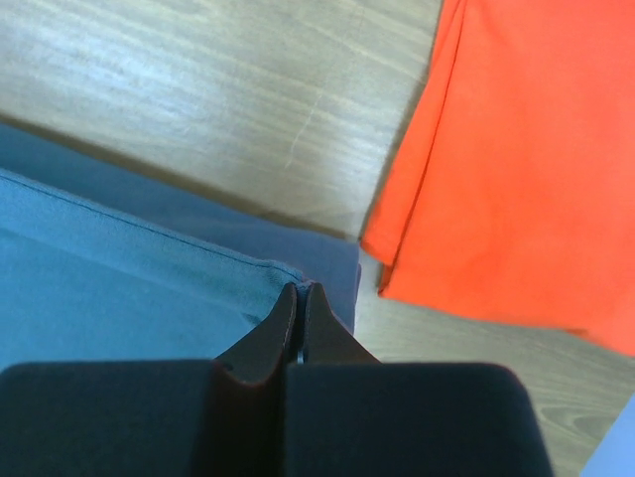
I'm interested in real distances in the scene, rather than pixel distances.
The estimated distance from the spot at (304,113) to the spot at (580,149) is six inches.
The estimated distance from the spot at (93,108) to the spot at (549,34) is ten inches.
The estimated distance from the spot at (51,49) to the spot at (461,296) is eleven inches.
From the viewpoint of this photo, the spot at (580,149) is eight inches away.
